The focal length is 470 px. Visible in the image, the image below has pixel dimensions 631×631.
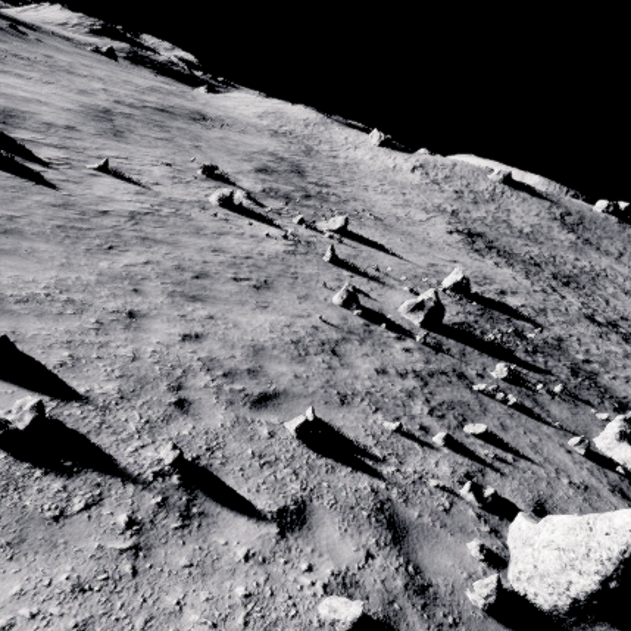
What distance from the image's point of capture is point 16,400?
4.03 meters

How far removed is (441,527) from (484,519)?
888 millimetres

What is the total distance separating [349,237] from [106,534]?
78.2 feet

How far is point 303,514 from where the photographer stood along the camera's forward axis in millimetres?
4348

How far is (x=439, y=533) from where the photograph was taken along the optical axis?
4916 millimetres

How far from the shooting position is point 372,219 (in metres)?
36.1

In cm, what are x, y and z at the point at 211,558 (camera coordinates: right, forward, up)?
(-79, 340, -184)

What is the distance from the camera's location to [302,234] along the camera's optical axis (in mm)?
22613

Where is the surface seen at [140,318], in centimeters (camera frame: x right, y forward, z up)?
(-289, 761, -6)

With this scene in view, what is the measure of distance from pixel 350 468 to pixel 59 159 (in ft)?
66.4

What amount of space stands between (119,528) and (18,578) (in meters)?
0.76

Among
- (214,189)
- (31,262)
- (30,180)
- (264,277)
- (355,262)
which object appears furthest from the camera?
(214,189)

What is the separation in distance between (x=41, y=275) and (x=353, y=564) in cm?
688

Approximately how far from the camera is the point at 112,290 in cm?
839

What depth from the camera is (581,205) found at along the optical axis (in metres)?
83.2

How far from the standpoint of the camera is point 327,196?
3923cm

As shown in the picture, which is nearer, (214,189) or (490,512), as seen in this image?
(490,512)

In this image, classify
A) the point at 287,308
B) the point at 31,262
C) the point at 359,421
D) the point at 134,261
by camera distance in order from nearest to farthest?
the point at 359,421
the point at 31,262
the point at 134,261
the point at 287,308

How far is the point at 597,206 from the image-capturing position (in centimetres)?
8178

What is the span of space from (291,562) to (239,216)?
1924cm

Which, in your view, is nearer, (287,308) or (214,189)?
(287,308)

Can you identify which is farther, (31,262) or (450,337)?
(450,337)

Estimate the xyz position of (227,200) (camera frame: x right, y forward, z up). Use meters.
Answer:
(-4.14, 22.12, 5.26)
